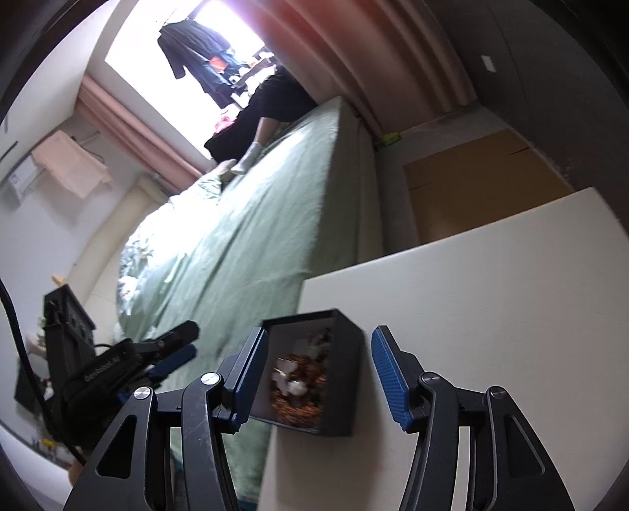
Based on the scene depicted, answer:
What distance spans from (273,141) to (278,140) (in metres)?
0.108

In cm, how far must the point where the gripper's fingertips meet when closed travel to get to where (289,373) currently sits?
11.9

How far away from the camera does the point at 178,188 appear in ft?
6.051

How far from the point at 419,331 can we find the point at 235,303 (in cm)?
35.1

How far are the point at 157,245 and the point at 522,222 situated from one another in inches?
46.06

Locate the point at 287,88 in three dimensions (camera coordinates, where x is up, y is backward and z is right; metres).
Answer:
(1.098, -1.149, -0.181)

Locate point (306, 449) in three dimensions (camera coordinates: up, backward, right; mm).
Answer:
(-180, -196, -11)

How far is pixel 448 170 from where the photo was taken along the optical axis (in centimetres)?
90.7

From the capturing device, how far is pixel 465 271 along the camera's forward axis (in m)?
0.209

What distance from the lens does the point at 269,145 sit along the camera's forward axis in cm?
126.4

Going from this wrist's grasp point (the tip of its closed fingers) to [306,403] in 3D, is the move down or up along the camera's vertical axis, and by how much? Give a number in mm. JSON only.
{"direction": "down", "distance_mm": 89}

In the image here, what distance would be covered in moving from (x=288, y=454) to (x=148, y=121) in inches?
93.24

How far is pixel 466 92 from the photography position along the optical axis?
94.1 centimetres

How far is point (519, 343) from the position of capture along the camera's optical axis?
0.139m

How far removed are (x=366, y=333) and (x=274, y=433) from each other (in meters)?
0.157

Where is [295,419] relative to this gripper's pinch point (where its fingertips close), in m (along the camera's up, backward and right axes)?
(-0.090, -0.049, -0.020)

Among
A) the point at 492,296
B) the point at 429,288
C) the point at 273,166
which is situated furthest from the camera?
the point at 273,166

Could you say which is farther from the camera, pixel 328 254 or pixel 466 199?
pixel 466 199

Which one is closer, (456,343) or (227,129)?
(456,343)

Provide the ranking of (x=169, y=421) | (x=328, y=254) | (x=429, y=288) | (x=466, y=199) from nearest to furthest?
1. (x=169, y=421)
2. (x=429, y=288)
3. (x=328, y=254)
4. (x=466, y=199)

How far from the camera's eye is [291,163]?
0.794 meters

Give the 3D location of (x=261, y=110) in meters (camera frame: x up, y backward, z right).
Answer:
(0.975, -1.213, -0.340)

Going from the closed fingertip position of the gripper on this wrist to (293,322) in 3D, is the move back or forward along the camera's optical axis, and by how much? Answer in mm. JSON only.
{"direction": "forward", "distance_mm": 122}

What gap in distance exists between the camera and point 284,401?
0.216m

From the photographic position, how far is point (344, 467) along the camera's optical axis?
6.46 inches

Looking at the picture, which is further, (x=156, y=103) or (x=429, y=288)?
(x=156, y=103)

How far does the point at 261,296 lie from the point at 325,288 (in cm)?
13.6
